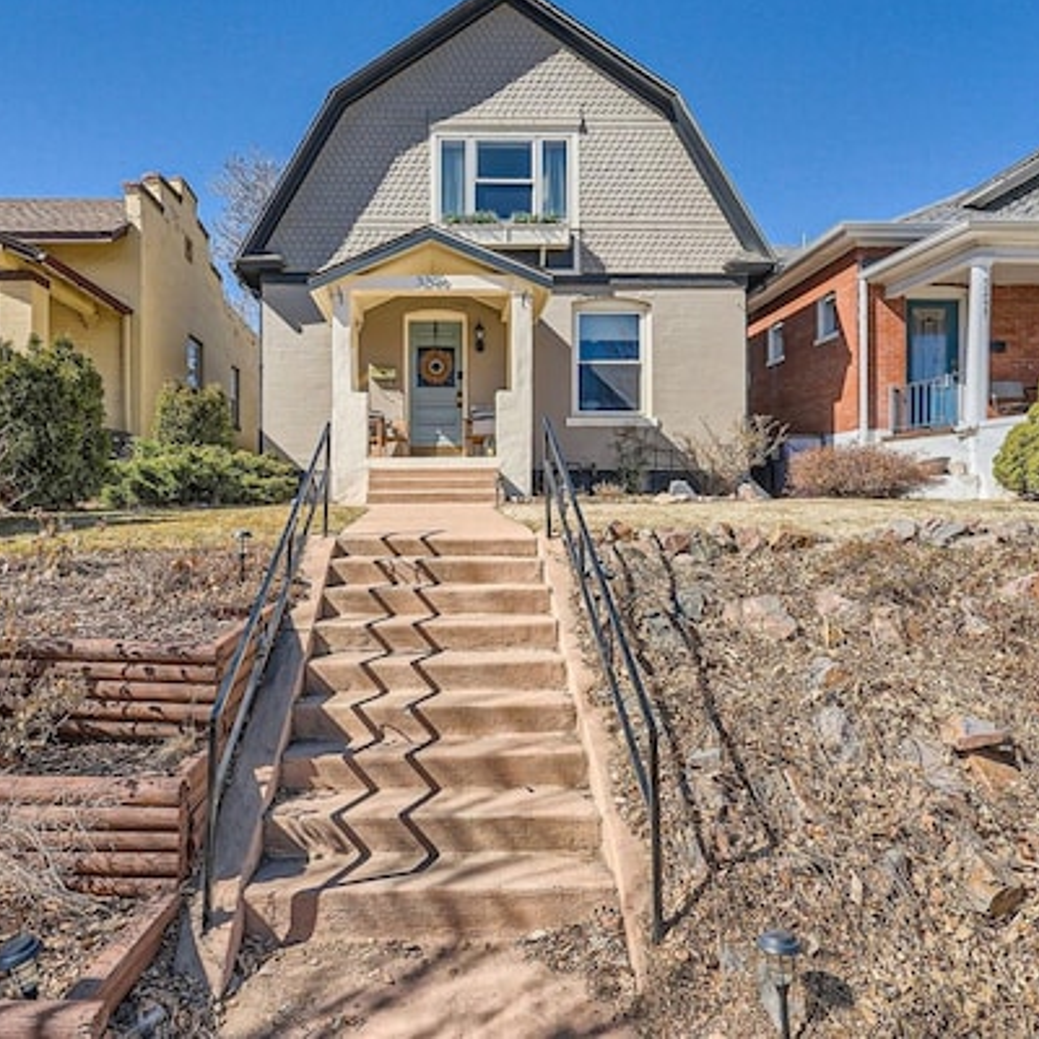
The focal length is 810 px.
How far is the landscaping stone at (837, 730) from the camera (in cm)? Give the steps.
Edges: (829, 704), (848, 762)
Actual size ≈ 31.3 cm
Apparent size = √((848 - 829)² + (762 - 704)²) = 61 px
Distance = focal length · actual size / apparent size = 810 · 31.3 / 61 = 415.6 cm
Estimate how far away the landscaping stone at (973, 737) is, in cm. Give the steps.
Edges: (942, 738), (1013, 738)
Actual size ≈ 35.0 cm
Apparent size = 1013 - 942 = 71 px
Distance = focal length · actual size / apparent size = 810 · 35.0 / 71 = 399.3 cm
